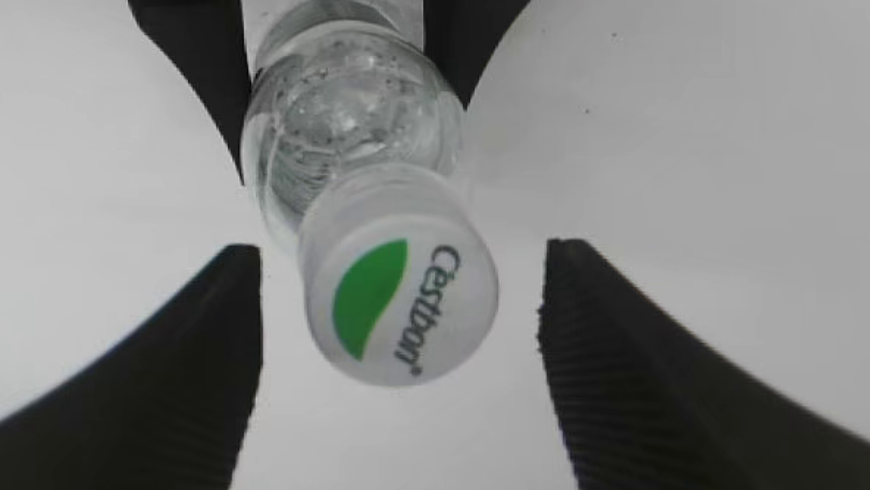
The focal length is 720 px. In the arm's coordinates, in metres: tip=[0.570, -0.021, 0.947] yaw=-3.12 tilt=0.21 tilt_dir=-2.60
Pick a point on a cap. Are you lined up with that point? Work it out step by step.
Cap: at (398, 296)
Going straight down, the gripper lands at: (408, 298)
Offset right in the picture ≈ -0.004 m
Offset up in the picture ≈ 0.006 m
Picture right, in the arm's axes = (cos(yaw), sin(yaw)) = (cos(-3.12), sin(-3.12)) = (-1.000, -0.022)
Picture up, in the arm's axes = (-sin(yaw), cos(yaw)) = (0.022, -1.000)
Move = offset right · picture right + offset up · picture up = -0.004 · (-1.000, -0.022) + 0.006 · (0.022, -1.000) = (0.004, -0.006) m
New position = tip + move = (0.570, -0.021) + (0.004, -0.006) = (0.574, -0.027) m
Distance to move = √(0.004² + (-0.006)²) = 0.007 m
Lined up (within 0.02 m)? 0.007 < 0.02, so yes
